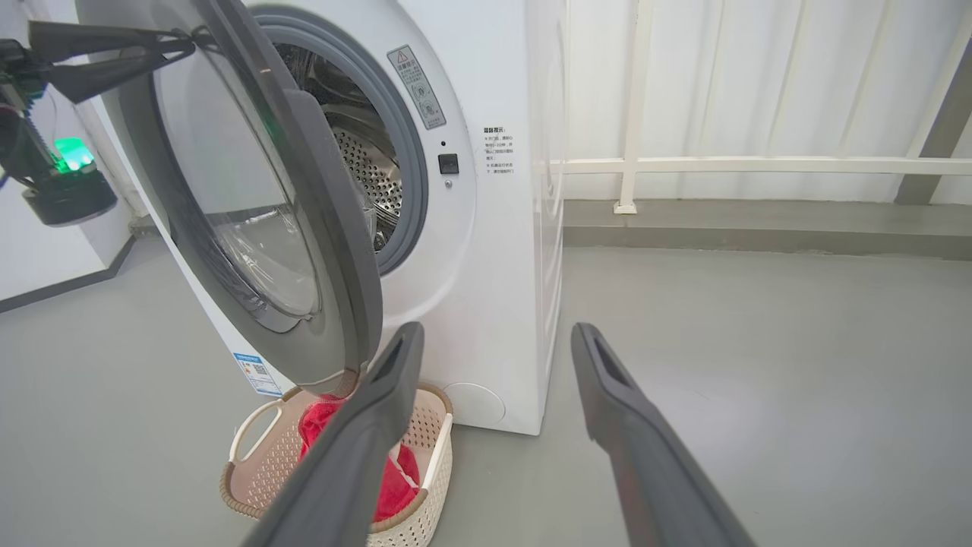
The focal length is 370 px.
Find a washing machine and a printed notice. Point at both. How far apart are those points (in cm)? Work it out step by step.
Washing machine: pixel (416, 241), depth ≈ 48.9 cm
Printed notice: pixel (497, 139), depth ≈ 37.4 cm
Difference across the image ≈ 13.8 cm
Depth difference = 48.9 - 37.4 = 11.5 cm
Total distance = √(difference across the image² + depth difference²) = √(13.8² + 11.5²) = 18.0 cm
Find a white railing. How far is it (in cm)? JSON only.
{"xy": [629, 165], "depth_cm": 115.1}
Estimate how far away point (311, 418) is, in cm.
46.9
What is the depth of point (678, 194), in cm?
128.6
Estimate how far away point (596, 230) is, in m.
1.18
